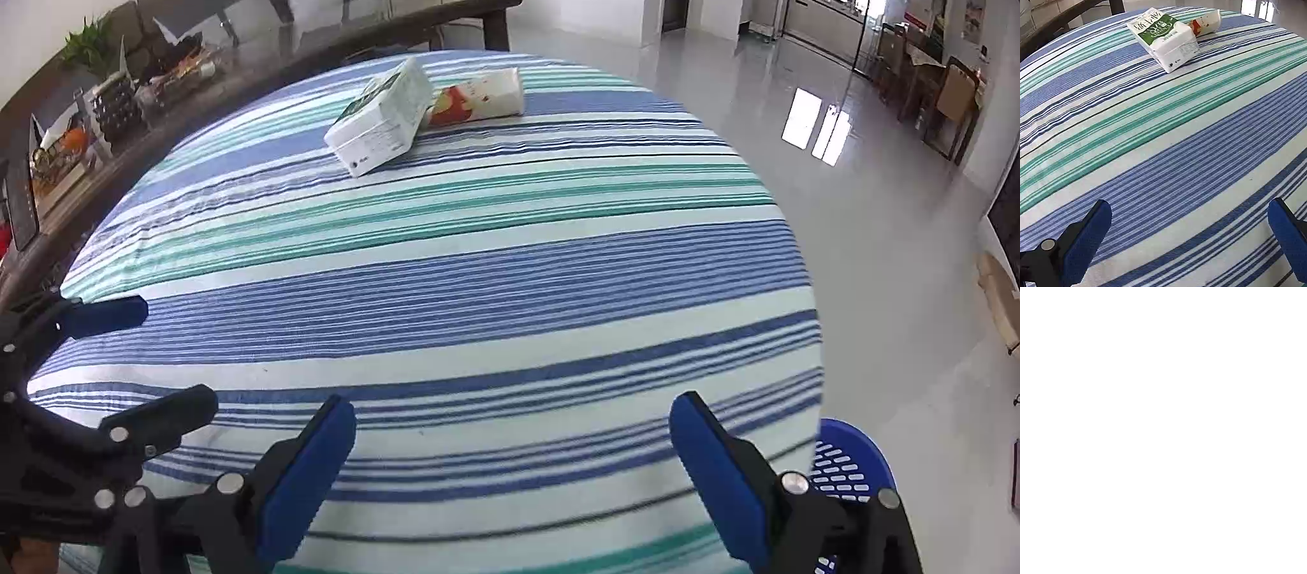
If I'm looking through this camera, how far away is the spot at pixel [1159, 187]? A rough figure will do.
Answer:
approximately 14 cm
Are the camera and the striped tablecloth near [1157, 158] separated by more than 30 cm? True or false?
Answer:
false
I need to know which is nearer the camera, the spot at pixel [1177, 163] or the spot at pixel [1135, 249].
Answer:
the spot at pixel [1135, 249]
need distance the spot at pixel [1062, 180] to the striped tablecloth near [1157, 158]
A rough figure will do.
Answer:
approximately 8 cm
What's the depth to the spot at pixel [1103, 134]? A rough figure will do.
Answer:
approximately 18 cm
